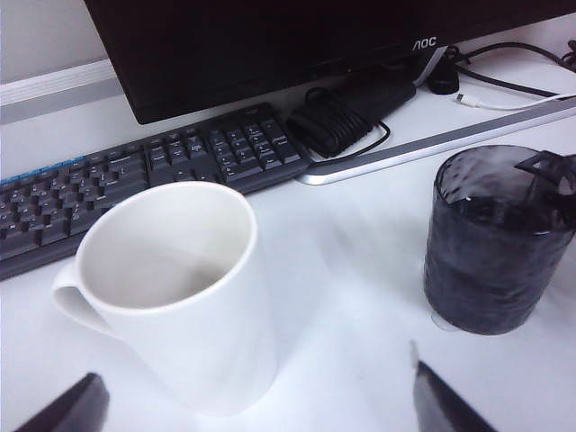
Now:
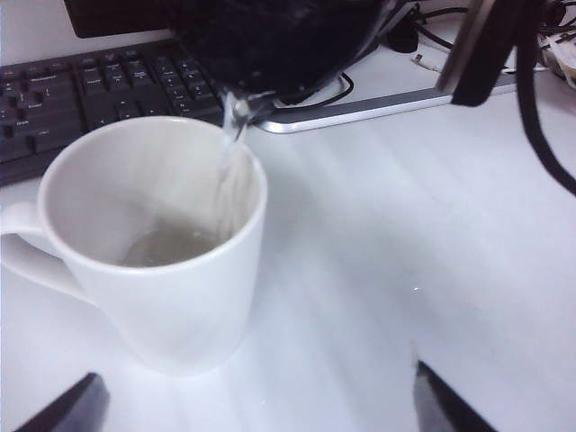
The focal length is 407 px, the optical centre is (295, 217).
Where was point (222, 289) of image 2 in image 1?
[220, 328]
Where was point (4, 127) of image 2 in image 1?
[87, 202]
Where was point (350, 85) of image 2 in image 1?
[387, 132]
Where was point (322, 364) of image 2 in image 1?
[348, 408]
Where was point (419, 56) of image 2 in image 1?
[461, 95]
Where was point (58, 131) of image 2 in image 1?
hidden
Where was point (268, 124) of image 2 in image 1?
[307, 177]
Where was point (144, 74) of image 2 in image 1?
[199, 147]
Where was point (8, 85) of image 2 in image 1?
[93, 168]
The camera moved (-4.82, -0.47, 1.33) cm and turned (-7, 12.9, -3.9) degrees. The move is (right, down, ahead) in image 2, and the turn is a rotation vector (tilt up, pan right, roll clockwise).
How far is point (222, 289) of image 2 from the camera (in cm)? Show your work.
Same point in image 1: (220, 328)
Lens distortion: small
With the camera's turn undone = (220, 328) rotated by (7, -12.9, 3.9) degrees = (116, 273)
Disparity in x = 116 − 222 = -106 px
Pixels from centre = 116 − 295 = -179 px
Depth = (focal length × move right − pixels from centre × move ahead) / disparity = (407 × (-4.82) − (-179) × 1.33) / (-106) = (-1961.74 − (-238.07)) / (-106) = -1723.67 / (-106) = 16.3 cm
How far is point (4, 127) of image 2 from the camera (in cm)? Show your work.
Same point in image 1: (87, 202)
Lens distortion: small
With the camera's turn undone = (87, 202) rotated by (7, -12.9, 3.9) degrees = (-47, 125)
Disparity in x = -47 − 4 = -51 px
Pixels from centre = -47 − 295 = -342 px
Depth = (focal length × move right − pixels from centre × move ahead) / disparity = (407 × (-4.82) − (-342) × 1.33) / (-51) = (-1961.74 − (-454.86)) / (-51) = -1506.88 / (-51) = 29.5 cm
